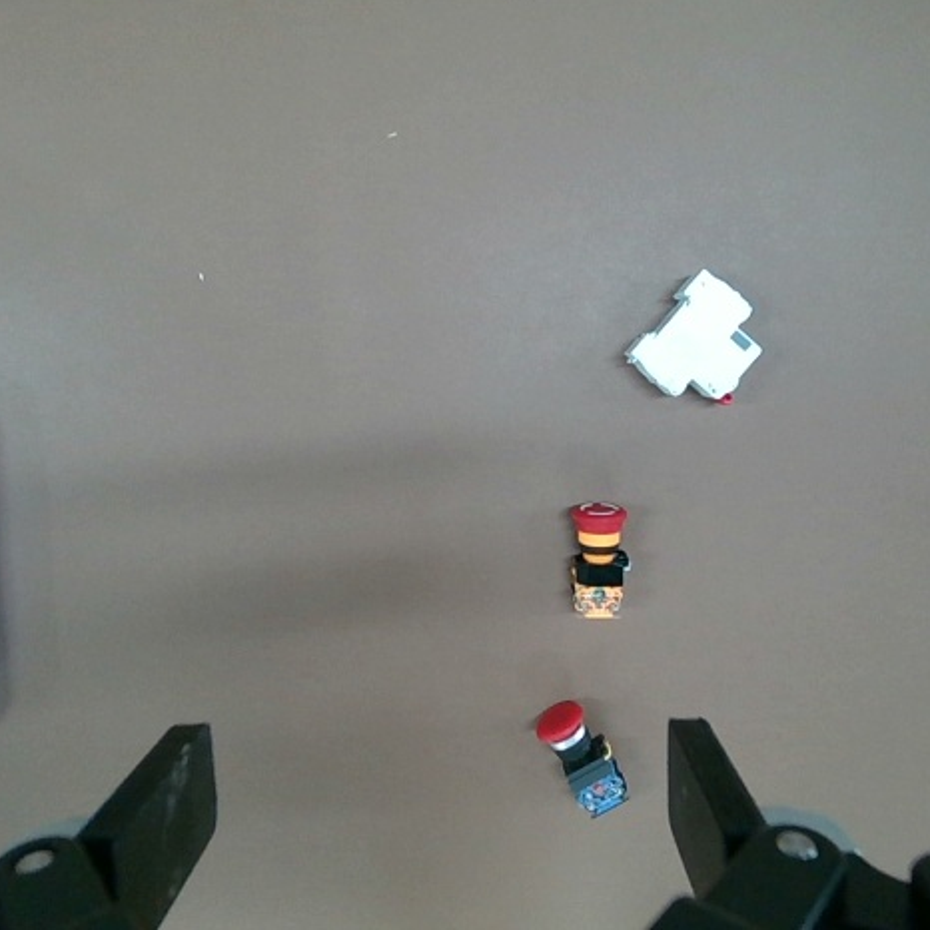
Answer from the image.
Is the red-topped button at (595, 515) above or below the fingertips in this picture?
above

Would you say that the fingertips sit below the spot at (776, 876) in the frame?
no

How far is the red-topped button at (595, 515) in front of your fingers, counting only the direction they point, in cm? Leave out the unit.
37.0

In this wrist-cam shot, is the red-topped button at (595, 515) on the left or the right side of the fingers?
right

